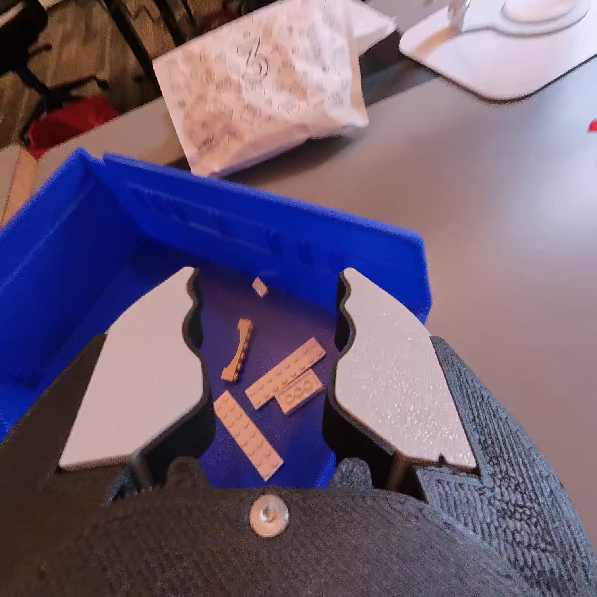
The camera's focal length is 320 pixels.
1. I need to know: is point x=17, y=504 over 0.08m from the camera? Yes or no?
no
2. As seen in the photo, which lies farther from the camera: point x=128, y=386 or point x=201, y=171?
point x=201, y=171
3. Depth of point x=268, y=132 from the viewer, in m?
0.307
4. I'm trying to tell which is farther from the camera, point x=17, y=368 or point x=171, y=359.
point x=17, y=368
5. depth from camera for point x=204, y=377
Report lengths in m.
0.077
